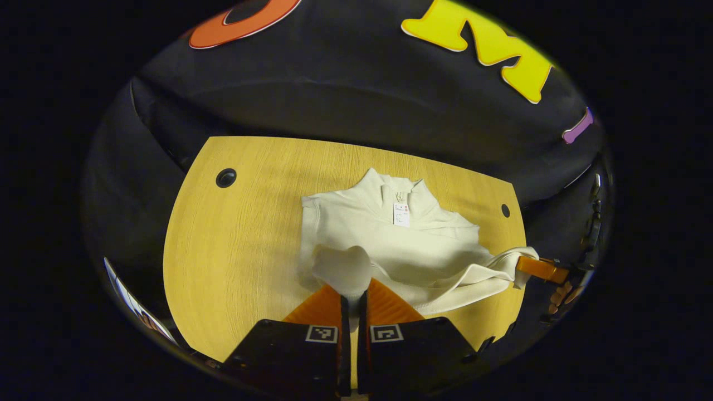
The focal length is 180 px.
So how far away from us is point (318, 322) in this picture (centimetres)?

approx. 6.8 cm

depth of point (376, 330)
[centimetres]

approx. 5.8 cm

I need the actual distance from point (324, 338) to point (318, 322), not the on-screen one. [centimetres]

approx. 1.6 cm

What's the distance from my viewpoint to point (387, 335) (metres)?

approx. 0.054 m

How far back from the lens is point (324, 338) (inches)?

approx. 2.1 in

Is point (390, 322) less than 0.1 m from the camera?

yep

